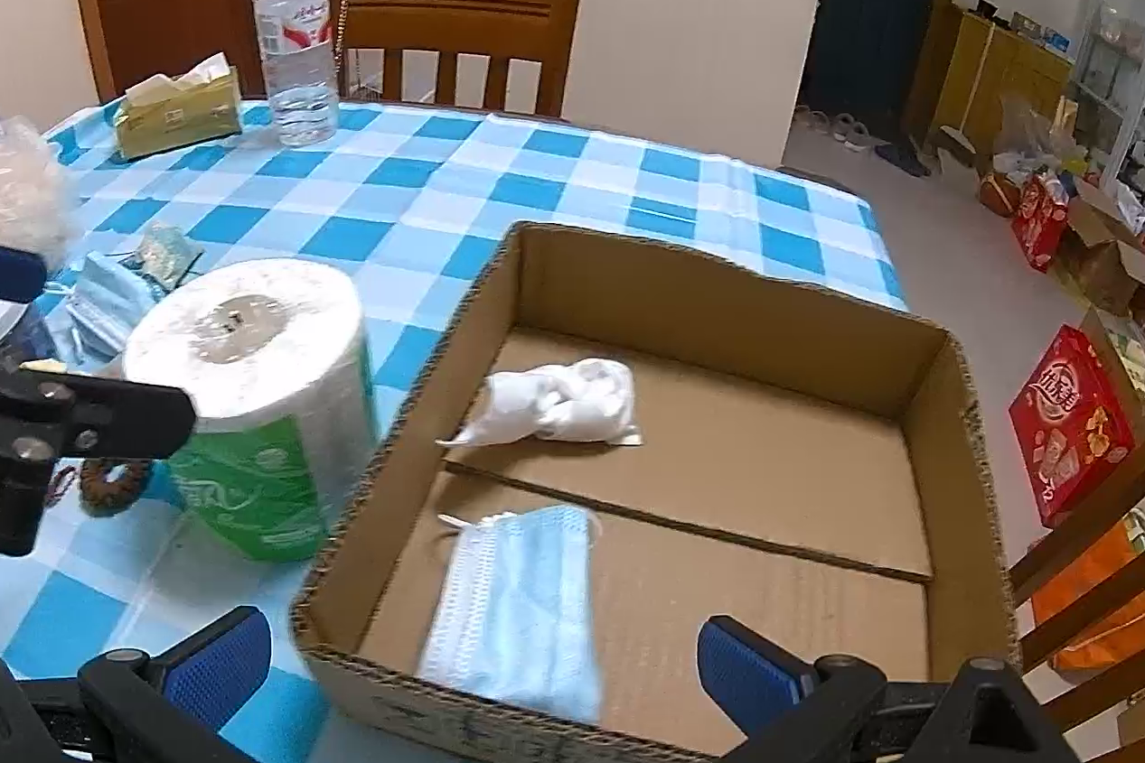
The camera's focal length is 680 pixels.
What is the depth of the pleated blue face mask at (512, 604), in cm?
23.1
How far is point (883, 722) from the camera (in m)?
0.079
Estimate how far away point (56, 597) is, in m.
0.280
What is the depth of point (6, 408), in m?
0.105
